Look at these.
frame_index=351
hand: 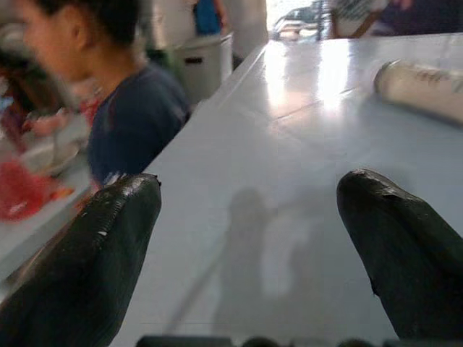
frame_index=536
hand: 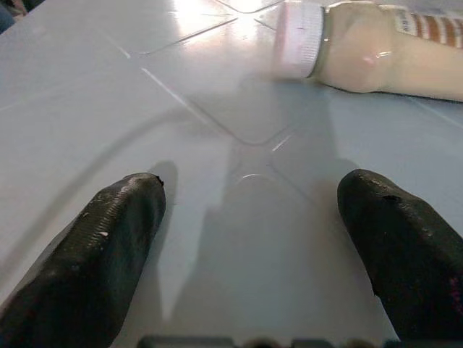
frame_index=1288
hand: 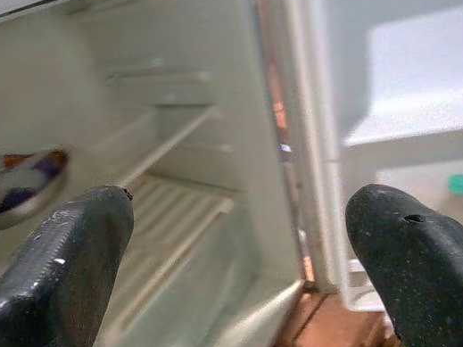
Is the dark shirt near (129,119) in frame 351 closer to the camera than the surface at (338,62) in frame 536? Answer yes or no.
no
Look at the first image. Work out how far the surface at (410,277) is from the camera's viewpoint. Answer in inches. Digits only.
2.7
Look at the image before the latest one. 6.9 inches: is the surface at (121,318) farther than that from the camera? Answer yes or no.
no
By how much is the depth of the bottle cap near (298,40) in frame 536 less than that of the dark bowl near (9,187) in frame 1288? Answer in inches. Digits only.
11.6
